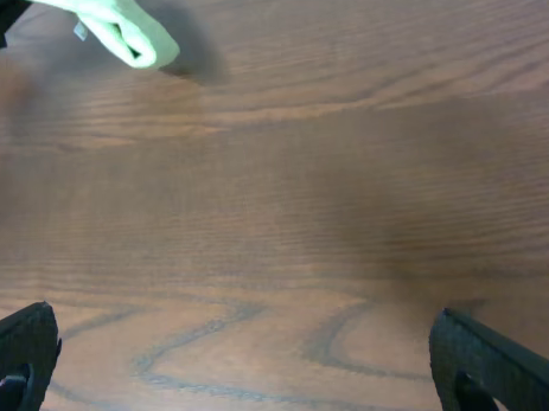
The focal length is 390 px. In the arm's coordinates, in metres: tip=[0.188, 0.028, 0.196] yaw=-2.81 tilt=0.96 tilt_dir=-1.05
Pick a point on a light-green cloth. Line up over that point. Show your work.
Light-green cloth: pixel (136, 38)
Where the gripper would land: (314, 385)
Error right in the image ≈ -0.117 m
Error up in the image ≈ 0.259 m
Image right, in the arm's axes = (cos(yaw), sin(yaw)) = (cos(-2.81), sin(-2.81)) = (-0.946, -0.326)
Image up, in the arm's axes = (-sin(yaw), cos(yaw)) = (0.326, -0.946)
Move = error right · image right + error up · image up = -0.117 · (-0.946, -0.326) + 0.259 · (0.326, -0.946) = (0.195, -0.207) m
Goal = tip + move = (0.188, 0.028) + (0.195, -0.207) = (0.383, -0.179) m
Distance to move = √(0.195² + (-0.207)²) = 0.284 m
Lined up before the move (within 0.02 m)? 0.284 ≥ 0.02, so no
